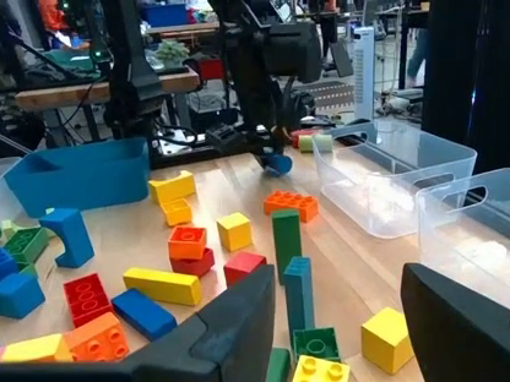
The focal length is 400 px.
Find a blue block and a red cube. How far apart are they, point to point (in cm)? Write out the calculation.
Blue block: pixel (140, 311), depth ~ 34.8 cm
Red cube: pixel (245, 261), depth ~ 38.1 cm
Offset across the image ~ 9.8 cm
Depth offset = 38.1 - 34.8 = 3.3 cm
Straight-line distance = sqrt(offset across the image**2 + depth offset**2) = sqrt(9.8**2 + 3.3**2) = 10.3 cm
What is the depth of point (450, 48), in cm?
200.1
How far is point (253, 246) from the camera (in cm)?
46.0
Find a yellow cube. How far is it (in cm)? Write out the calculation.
Position in the image: (388, 349)
Edge pixels: (370, 320), (406, 361)
Size in the image = sqrt((406 - 370)**2 + (361 - 320)**2) = 55 px
Actual size ~ 3.9 cm
Distance = focal length * actual size / size in the image = 400 * 3.9 / 55 = 28.4 cm
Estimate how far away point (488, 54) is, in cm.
206.4
